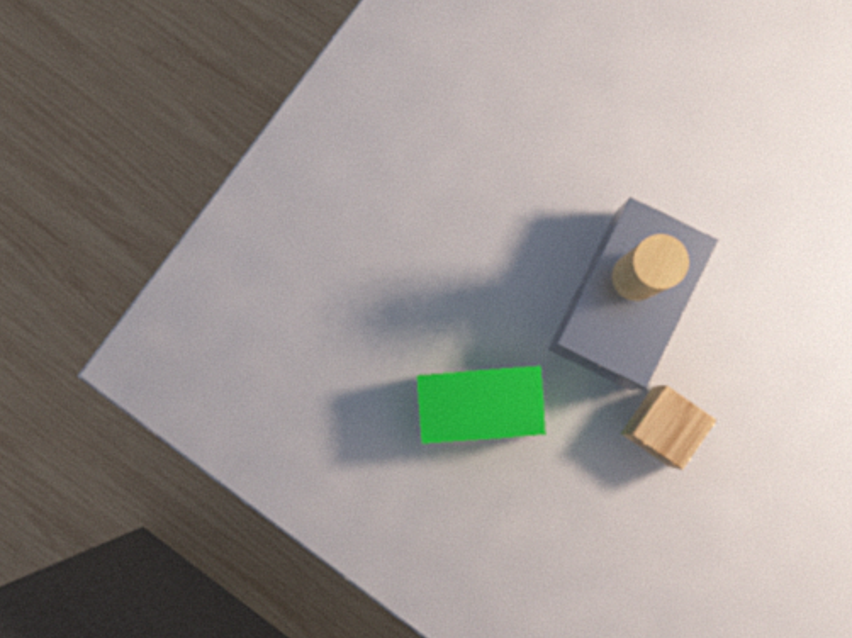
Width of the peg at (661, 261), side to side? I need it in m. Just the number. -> 0.03
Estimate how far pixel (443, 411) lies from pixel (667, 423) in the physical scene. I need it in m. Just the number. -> 0.15
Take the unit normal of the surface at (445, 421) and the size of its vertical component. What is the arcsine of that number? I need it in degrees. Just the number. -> 90
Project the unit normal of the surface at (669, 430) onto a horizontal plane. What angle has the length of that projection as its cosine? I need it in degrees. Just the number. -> 90
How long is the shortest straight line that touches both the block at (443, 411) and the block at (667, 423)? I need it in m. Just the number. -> 0.06
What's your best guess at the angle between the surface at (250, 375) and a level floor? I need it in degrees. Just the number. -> 0
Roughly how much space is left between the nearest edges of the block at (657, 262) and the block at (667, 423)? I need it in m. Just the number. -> 0.01
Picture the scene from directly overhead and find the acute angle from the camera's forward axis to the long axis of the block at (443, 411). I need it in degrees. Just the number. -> 83
